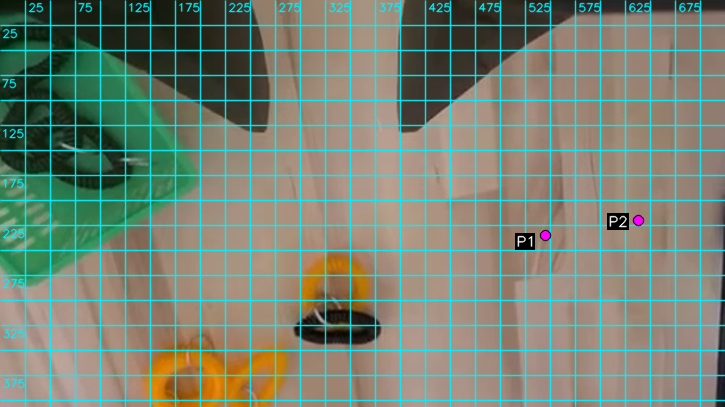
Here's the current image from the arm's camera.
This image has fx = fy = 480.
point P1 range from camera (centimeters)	37
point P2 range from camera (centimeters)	38
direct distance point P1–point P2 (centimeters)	8
